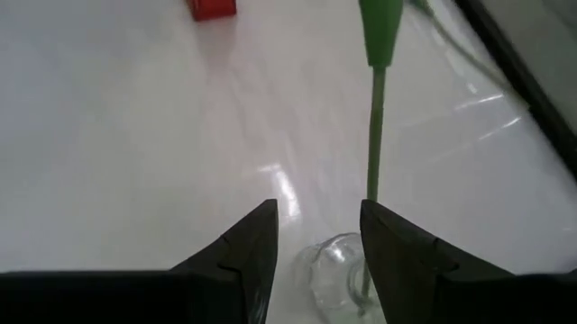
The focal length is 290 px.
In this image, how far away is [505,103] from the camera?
0.382 metres

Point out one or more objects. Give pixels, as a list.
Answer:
- clear glass vase (338, 269)

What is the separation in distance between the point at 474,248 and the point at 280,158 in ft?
0.739

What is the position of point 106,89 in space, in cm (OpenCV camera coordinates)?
(-18.9, -7.5, 29.4)

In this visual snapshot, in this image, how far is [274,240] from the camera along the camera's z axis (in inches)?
3.60

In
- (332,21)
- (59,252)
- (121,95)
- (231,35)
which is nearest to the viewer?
(59,252)

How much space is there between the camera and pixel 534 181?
347 millimetres

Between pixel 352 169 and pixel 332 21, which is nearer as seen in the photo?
pixel 352 169

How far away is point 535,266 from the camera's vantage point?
0.309m

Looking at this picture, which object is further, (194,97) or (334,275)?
(194,97)

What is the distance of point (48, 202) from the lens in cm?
25.0

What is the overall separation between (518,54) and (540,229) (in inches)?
9.36

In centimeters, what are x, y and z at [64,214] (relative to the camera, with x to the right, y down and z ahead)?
(-19.7, 4.5, 24.9)

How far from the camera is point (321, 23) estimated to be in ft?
1.227

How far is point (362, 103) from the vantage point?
0.343 metres

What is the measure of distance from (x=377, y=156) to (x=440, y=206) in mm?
88

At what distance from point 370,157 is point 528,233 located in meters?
0.198

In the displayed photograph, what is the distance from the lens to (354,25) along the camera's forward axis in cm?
38.4
